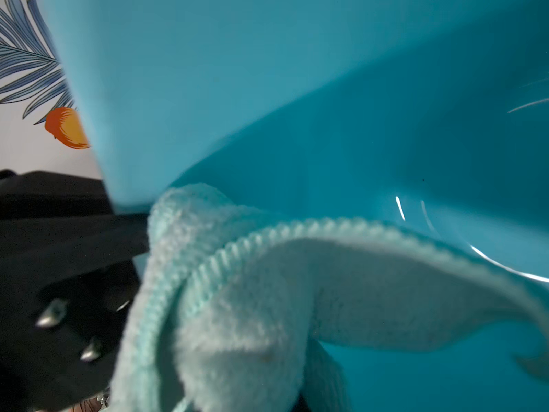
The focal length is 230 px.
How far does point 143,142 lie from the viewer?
5.9 centimetres

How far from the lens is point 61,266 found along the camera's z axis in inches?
2.41

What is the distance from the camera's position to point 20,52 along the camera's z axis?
1.235 ft

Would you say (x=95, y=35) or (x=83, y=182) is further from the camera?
(x=83, y=182)

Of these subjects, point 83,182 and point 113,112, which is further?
point 83,182

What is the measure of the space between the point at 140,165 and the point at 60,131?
0.56 m

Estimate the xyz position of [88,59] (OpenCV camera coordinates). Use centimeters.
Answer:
(-3.9, -2.9, 4.5)

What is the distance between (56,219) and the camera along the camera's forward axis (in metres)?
0.06

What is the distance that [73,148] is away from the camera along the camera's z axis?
0.45 metres

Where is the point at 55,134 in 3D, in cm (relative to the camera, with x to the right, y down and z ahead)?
(-44.6, -13.5, 42.8)

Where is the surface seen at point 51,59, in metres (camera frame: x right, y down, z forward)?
(-0.421, -0.257, 0.394)

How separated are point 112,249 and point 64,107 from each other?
0.55 metres

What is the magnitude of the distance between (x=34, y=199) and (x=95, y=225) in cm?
2.8

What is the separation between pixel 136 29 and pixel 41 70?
1.896 feet

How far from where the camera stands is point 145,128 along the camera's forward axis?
0.188 ft

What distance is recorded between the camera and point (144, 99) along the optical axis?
53 millimetres

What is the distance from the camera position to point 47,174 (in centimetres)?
7.4

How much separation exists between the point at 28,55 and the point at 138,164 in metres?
0.58

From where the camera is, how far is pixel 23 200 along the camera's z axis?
6.8 centimetres

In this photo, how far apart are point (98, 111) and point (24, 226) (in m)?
0.04
